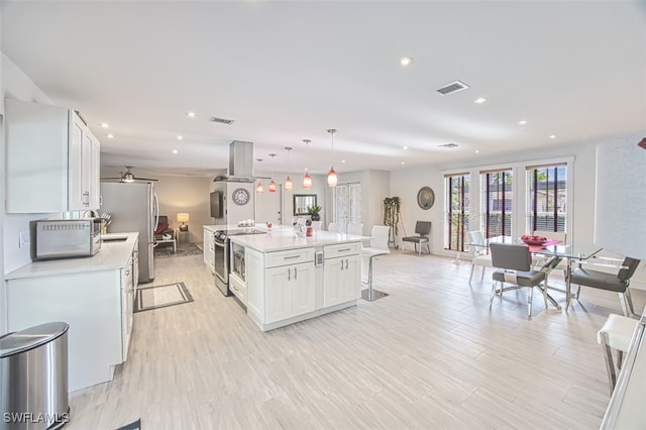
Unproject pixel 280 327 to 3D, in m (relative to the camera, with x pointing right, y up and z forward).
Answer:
(-0.51, -1.33, 3.32)

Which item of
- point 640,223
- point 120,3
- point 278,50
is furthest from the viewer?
point 278,50

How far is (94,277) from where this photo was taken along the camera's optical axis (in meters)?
2.29

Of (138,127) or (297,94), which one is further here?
(138,127)

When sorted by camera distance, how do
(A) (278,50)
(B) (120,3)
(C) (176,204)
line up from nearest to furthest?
(B) (120,3) < (A) (278,50) < (C) (176,204)

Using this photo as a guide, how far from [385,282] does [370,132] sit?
2665 mm

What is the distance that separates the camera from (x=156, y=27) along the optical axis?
1.81 m

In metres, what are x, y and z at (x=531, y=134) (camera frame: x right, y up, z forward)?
(3.34, 1.29, 4.52)

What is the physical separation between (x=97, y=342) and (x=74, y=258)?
0.85 meters

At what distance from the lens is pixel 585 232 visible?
5270mm

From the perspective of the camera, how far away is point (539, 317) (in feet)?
11.9

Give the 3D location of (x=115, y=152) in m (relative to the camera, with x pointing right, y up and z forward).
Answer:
(-4.54, 1.36, 6.17)

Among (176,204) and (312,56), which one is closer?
(312,56)

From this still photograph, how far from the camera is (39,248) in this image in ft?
8.14

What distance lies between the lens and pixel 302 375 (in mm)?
2406

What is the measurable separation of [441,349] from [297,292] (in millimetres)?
1647

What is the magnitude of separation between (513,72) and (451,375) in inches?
104

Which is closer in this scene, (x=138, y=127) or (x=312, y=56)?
(x=312, y=56)

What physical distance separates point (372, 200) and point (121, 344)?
7723 millimetres

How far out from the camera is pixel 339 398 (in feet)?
6.98

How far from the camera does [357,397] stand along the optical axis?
2.14 meters

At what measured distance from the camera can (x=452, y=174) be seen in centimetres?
764

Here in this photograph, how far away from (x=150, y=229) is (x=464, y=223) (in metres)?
7.34
